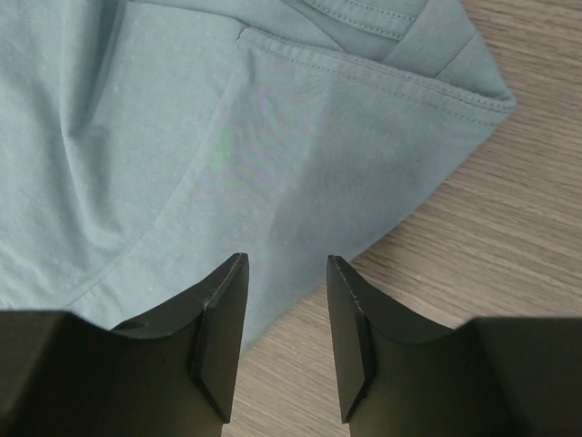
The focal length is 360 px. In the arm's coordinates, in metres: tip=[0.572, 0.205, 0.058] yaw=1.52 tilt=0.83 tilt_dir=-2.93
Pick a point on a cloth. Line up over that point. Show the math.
Cloth: pixel (180, 134)
Going straight down, the gripper lands at: (303, 249)
Offset right in the image ≈ -0.070 m
Offset up in the image ≈ 0.060 m
Image right, in the arm's axes = (cos(yaw), sin(yaw)) = (cos(1.52), sin(1.52)) = (0.051, 0.999)
Image up, in the arm's axes = (-sin(yaw), cos(yaw)) = (-0.999, 0.051)
Move = offset right * image right + offset up * image up = -0.070 * (0.051, 0.999) + 0.060 * (-0.999, 0.051) = (-0.064, -0.067) m
New position = tip + move = (0.572, 0.205) + (-0.064, -0.067) = (0.508, 0.138) m
Length of the move = sqrt((-0.064)^2 + (-0.067)^2) = 0.093 m
Already lined up (within 0.02 m)? 0.093 >= 0.02, so no
